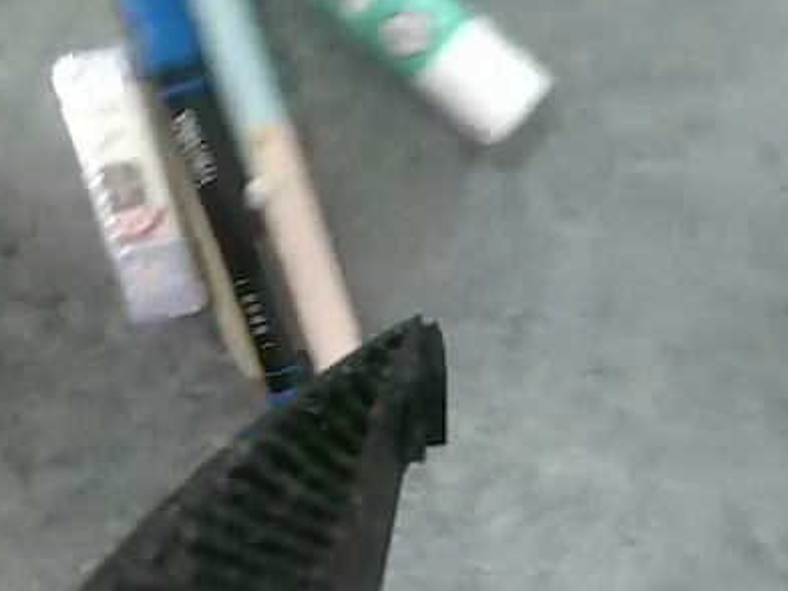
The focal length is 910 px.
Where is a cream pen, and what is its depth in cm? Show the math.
Pixel: (234, 47)
Opposite edges: (226, 109), (277, 92)
Span in the image = √((277 − 226)² + (109 − 92)²) = 54 px
Actual span ≈ 1.1 cm
Depth = focal length × actual span ÷ span in the image = 910 × 1.1 ÷ 54 = 18.5 cm
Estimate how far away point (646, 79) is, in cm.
20.9
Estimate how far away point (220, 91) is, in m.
0.194
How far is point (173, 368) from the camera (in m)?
0.216
